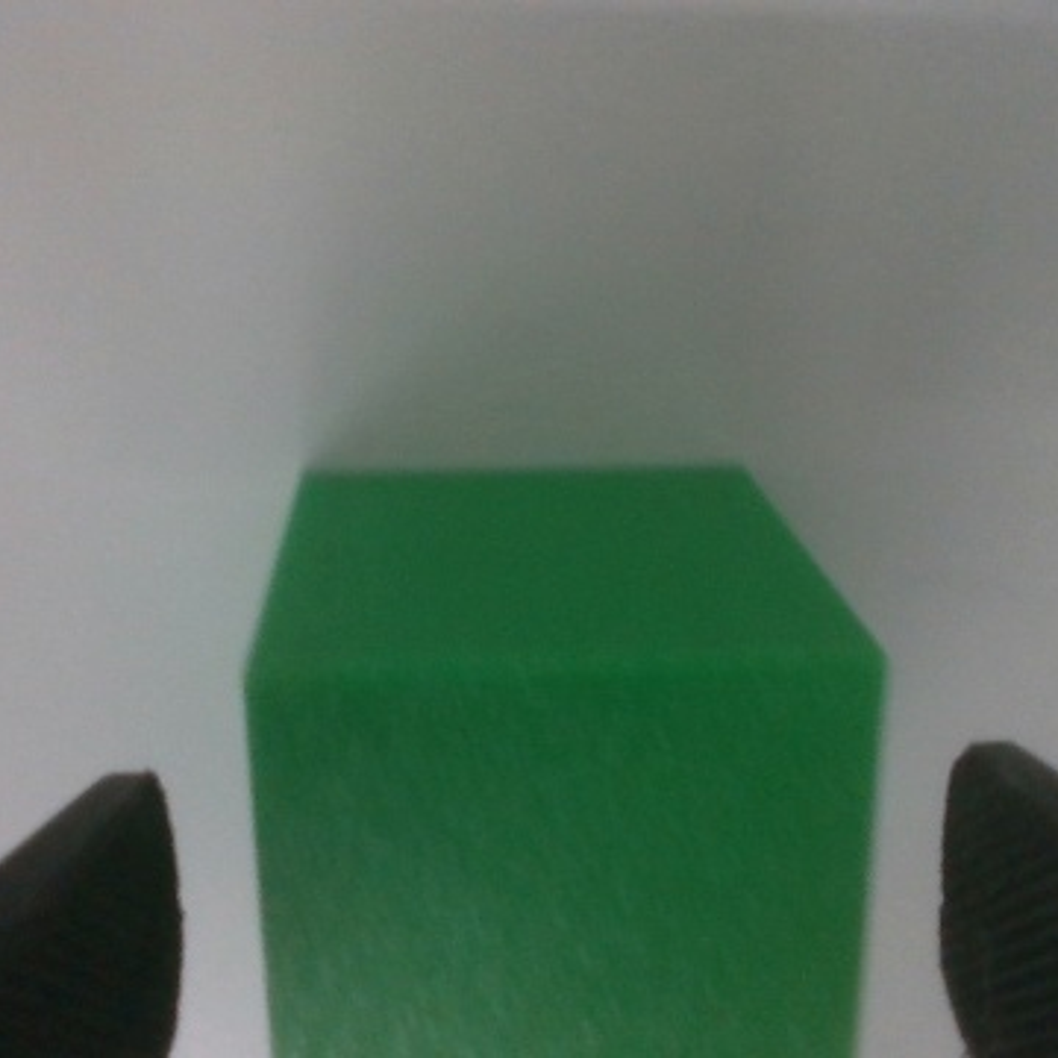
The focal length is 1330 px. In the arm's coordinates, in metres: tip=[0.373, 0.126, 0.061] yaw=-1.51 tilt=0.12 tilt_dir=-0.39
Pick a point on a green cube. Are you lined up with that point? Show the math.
Green cube: at (565, 665)
Where the gripper would land: (585, 855)
Gap right in the picture ≈ -0.003 m
Gap up in the picture ≈ 0.024 m
Picture right, in the arm's axes = (cos(yaw), sin(yaw)) = (cos(-1.51), sin(-1.51)) = (0.061, -0.998)
Picture up, in the arm's axes = (-sin(yaw), cos(yaw)) = (0.998, 0.061)
Move = gap right × picture right + gap up × picture up = -0.003 × (0.061, -0.998) + 0.024 × (0.998, 0.061) = (0.024, 0.004) m
New position = tip + move = (0.373, 0.126) + (0.024, 0.004) = (0.397, 0.130) m
Length of the move = √(0.024² + 0.004²) = 0.024 m
Lined up (within 0.02 m)? 0.024 ≥ 0.02, so no
